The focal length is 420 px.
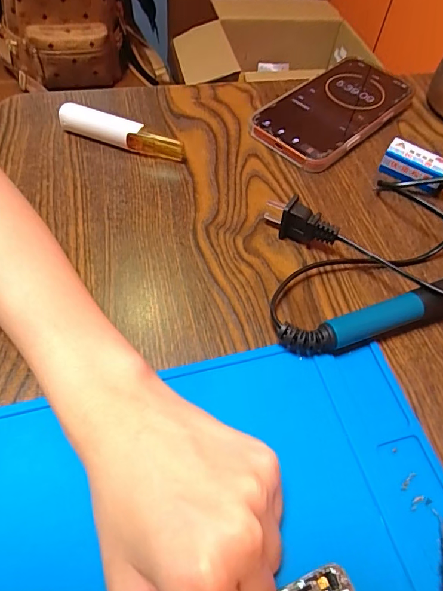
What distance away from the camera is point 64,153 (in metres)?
0.338

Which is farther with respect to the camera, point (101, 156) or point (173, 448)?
point (101, 156)

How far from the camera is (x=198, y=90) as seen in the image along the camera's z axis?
0.403m

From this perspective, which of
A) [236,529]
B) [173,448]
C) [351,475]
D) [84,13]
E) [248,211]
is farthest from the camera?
[84,13]

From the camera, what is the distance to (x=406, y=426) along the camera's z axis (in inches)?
8.99

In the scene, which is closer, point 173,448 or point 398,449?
point 173,448

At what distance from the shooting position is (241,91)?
406 millimetres

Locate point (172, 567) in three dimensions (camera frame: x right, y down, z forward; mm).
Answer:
(-16, 89, 138)

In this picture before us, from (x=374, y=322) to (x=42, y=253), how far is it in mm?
193

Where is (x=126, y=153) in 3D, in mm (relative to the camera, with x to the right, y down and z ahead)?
(-76, -114, 341)

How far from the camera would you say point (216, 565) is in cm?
13.6

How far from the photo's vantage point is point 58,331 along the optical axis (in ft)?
0.658

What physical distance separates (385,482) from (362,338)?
77 mm

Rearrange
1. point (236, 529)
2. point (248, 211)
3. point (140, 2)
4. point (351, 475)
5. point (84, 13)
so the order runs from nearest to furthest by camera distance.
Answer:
1. point (236, 529)
2. point (351, 475)
3. point (248, 211)
4. point (84, 13)
5. point (140, 2)

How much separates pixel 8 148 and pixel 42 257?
6.07 inches

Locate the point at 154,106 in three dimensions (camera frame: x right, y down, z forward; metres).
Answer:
(-0.060, -0.170, 0.383)

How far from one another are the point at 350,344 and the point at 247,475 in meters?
0.113

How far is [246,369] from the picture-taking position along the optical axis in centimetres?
24.2

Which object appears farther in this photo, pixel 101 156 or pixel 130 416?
pixel 101 156

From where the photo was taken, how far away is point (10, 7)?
0.771m

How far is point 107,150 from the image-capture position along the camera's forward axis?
0.344 m

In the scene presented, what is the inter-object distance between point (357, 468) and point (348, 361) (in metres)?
0.060

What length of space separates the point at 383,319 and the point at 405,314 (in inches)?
0.59
